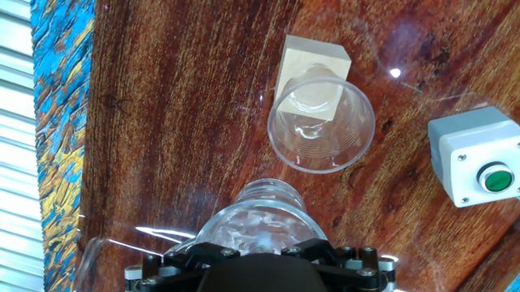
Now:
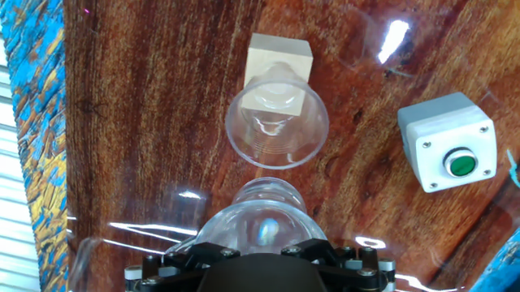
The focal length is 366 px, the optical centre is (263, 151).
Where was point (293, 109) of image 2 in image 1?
[326, 114]
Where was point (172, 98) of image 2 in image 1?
[198, 98]
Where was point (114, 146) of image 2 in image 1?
[135, 144]
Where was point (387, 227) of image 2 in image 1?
[407, 242]
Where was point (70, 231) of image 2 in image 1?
[79, 230]
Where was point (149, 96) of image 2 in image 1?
[176, 95]
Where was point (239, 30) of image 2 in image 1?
[273, 31]
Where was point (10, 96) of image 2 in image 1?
[32, 86]
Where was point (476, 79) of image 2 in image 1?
[510, 94]
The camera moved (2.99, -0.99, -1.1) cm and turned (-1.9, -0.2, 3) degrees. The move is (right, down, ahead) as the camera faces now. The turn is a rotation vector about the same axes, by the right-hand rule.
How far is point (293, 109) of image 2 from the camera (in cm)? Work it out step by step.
In image 1: (326, 114)
Lens distortion: small
With the camera's turn undone = (326, 114) rotated by (1.9, 0.2, -3) degrees = (325, 98)
Shift in x = 325 - 293 = 32 px
Pixels from centre = 325 - 263 = 62 px
Depth = (focal length * move right - pixels from centre * move ahead) / shift = (366 * 2.99 - 62 * (-1.1)) / 32 = (1094.34 - (-68.2)) / 32 = 1162.54 / 32 = 36.3 cm
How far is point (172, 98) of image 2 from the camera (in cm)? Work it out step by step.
In image 1: (198, 98)
Lens distortion: small
With the camera's turn undone = (198, 98) rotated by (1.9, 0.2, -3) degrees = (196, 89)
Shift in x = 196 - 172 = 24 px
Pixels from centre = 196 - 263 = -67 px
Depth = (focal length * move right - pixels from centre * move ahead) / shift = (366 * 2.99 - (-67) * (-1.1)) / 24 = (1094.34 - 73.7) / 24 = 1020.64 / 24 = 42.5 cm
